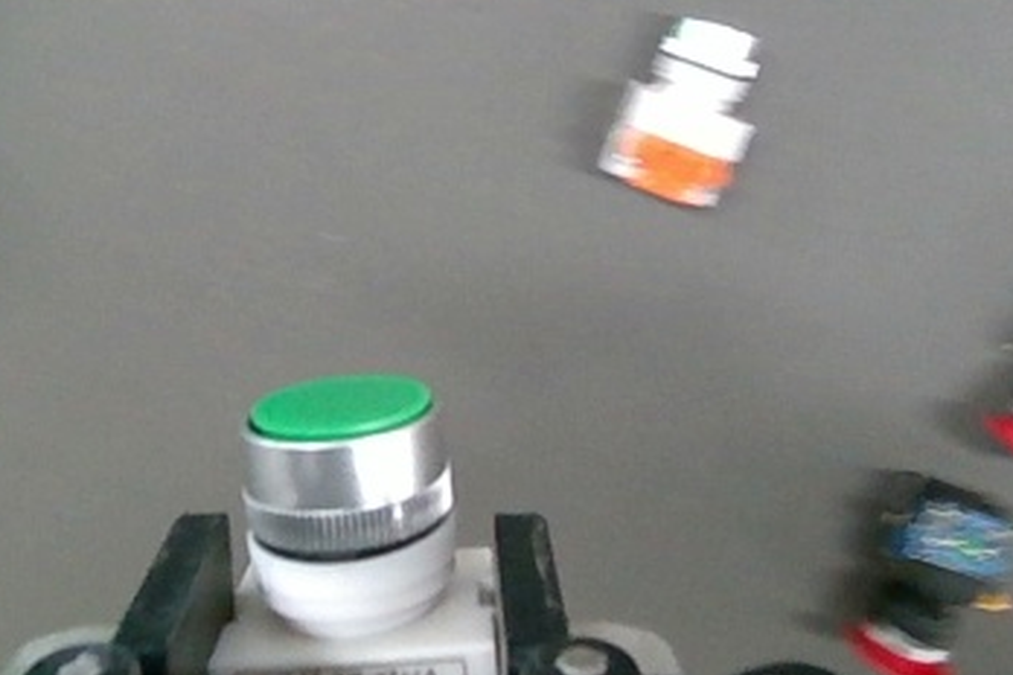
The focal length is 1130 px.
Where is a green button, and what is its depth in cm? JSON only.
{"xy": [350, 405], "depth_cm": 14.9}
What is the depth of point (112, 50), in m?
0.432
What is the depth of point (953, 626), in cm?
43.8
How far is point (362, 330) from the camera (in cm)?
45.2
